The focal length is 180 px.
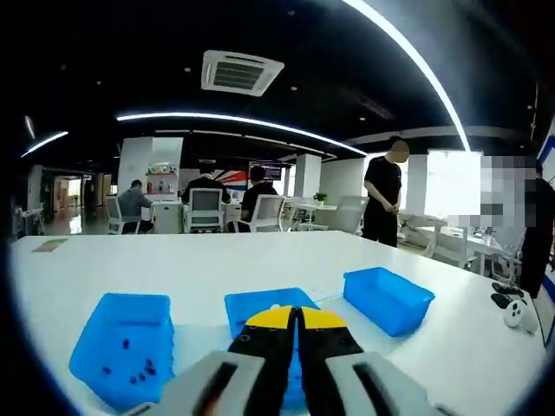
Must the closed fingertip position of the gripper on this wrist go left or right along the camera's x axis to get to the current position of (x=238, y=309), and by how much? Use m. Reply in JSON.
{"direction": "left", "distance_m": 0.074}

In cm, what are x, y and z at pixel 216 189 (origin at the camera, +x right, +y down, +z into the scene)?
(-97.4, -44.4, 224.7)

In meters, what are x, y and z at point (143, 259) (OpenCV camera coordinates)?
(-0.443, 0.111, 0.413)

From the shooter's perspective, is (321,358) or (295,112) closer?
(321,358)

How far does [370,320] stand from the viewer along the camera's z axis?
27.4 centimetres

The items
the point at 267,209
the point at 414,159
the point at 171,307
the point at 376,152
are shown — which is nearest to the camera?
the point at 171,307

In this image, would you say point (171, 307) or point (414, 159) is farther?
point (414, 159)

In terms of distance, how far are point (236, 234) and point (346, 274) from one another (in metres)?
0.616

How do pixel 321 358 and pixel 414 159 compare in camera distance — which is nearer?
pixel 321 358

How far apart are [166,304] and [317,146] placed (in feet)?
16.670

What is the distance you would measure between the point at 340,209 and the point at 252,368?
165.9 centimetres

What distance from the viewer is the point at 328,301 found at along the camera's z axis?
0.344m

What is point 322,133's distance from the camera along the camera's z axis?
384.0 cm

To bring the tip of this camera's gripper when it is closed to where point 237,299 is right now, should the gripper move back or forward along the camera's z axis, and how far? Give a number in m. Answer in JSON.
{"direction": "forward", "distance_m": 0.121}

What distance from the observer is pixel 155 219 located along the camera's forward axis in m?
2.332

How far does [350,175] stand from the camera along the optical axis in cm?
459.6

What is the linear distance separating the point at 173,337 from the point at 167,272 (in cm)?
24.2

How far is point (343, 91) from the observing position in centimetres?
210.2

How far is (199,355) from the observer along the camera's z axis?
16.9cm

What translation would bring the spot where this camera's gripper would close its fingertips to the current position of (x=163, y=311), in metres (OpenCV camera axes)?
(-0.183, 0.079, 0.072)

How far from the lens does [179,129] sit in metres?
3.490

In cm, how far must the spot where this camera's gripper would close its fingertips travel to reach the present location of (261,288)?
28.0

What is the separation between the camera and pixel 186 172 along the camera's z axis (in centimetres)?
449.5

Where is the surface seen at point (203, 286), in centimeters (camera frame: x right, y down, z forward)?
(-19.0, 13.9, 35.2)

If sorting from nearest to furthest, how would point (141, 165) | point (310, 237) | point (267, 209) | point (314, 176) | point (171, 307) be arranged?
point (171, 307), point (310, 237), point (267, 209), point (141, 165), point (314, 176)

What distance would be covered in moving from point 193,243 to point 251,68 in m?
2.049

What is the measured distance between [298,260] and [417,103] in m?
3.058
